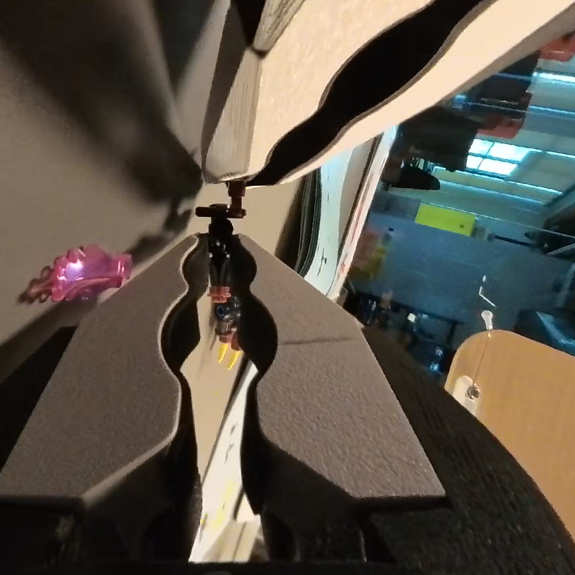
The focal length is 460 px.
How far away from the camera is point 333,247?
36.4cm

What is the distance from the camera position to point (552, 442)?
1.657 ft

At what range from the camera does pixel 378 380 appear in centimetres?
8.6

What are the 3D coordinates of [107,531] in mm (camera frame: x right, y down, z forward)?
(-24, 31, 58)

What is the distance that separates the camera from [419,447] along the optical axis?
0.07 metres

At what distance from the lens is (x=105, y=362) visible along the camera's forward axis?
83mm

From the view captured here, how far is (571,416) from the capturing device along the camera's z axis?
512mm

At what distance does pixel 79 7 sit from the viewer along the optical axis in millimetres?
80

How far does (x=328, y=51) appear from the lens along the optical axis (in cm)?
9.1

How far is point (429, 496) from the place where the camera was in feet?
0.23
